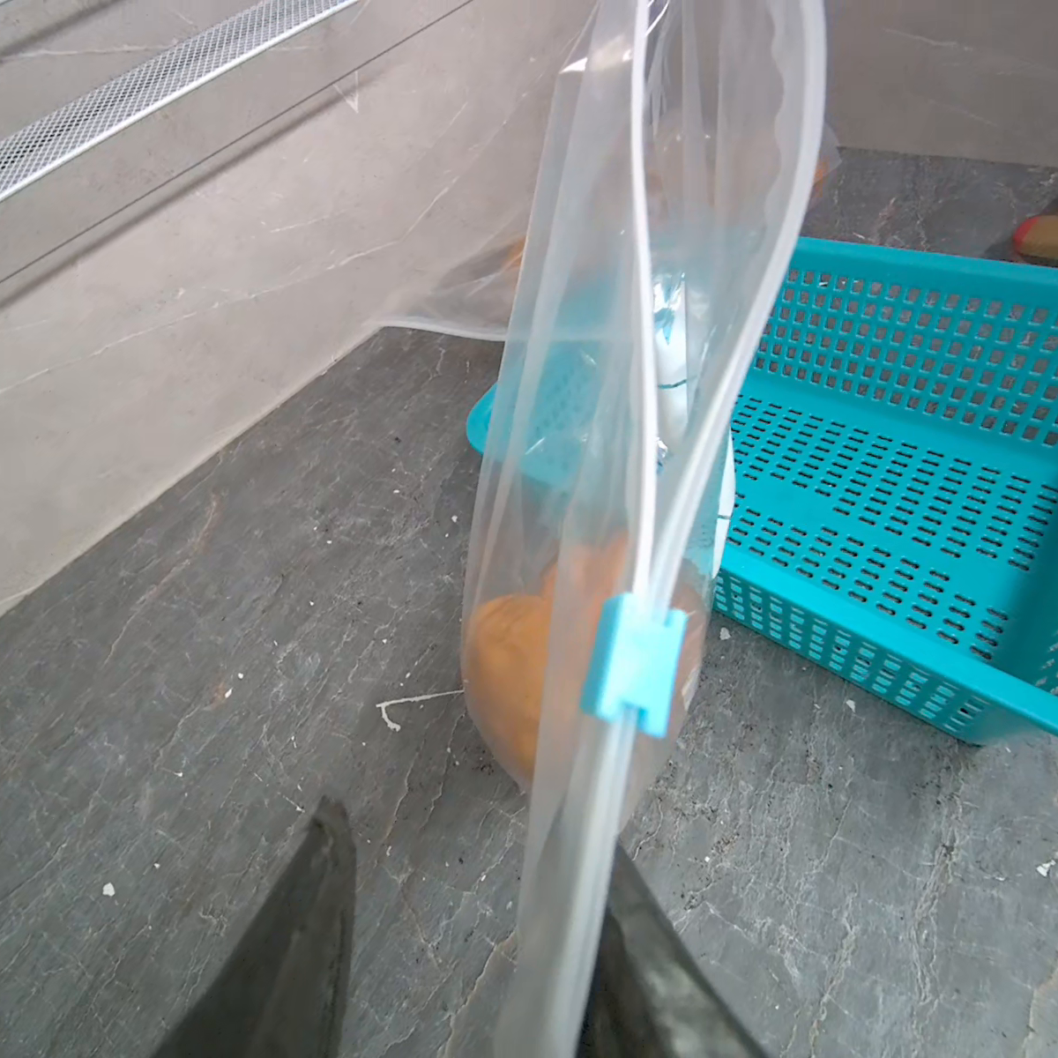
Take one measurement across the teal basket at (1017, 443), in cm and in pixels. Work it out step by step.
Real size ≈ 25.5 cm
Edges: (984, 741), (1041, 268)
Size in pixels = √((1041 − 984)² + (741 − 268)²) = 476 px
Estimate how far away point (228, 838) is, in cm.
38.0
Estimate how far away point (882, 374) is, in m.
0.42
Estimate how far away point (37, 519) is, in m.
0.59
